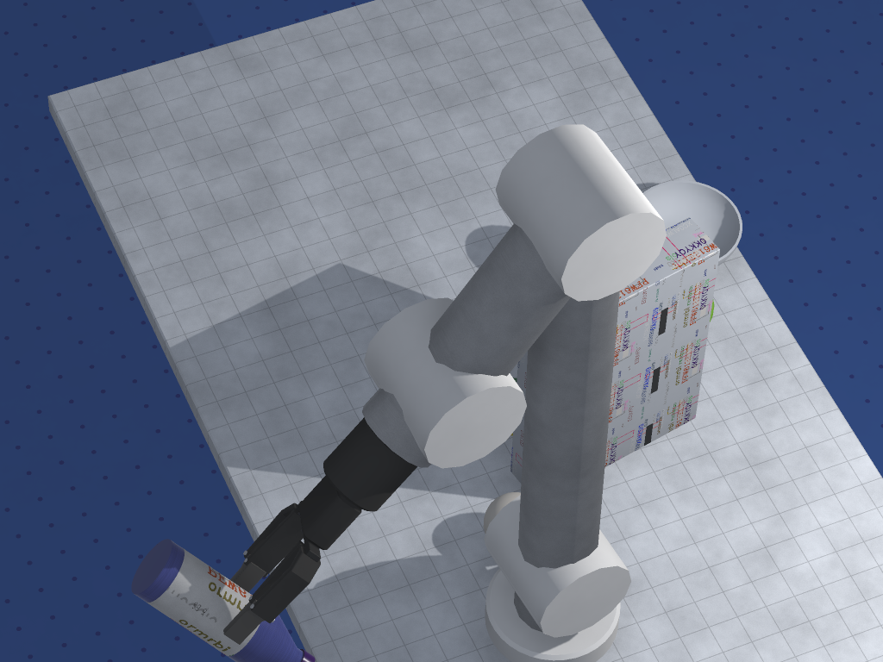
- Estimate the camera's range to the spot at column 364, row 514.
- About 340cm
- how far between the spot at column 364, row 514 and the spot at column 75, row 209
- About 134cm
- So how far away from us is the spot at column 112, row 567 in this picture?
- About 422cm
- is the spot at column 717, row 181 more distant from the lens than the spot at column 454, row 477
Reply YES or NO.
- YES
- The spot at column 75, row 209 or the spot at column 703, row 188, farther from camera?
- The spot at column 75, row 209
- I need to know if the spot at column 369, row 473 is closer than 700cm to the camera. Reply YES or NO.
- YES
